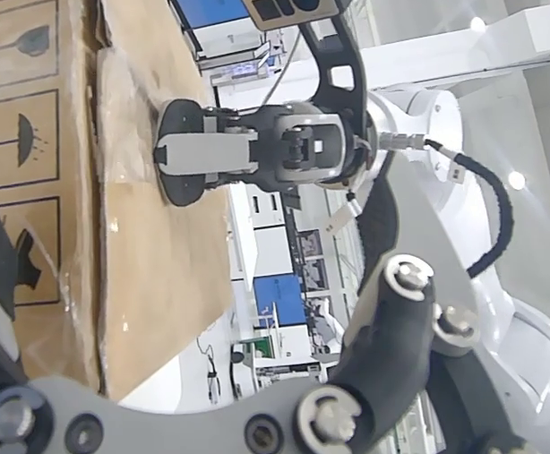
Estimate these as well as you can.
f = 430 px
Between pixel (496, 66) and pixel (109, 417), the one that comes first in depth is pixel (109, 417).
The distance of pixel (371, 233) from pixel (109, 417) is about 7.4 cm.
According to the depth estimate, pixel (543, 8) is 436.0 cm from the camera.
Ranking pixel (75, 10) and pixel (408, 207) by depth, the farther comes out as pixel (75, 10).
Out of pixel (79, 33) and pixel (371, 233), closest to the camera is pixel (371, 233).
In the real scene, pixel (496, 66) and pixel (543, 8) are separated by 69.2 cm, point to point.
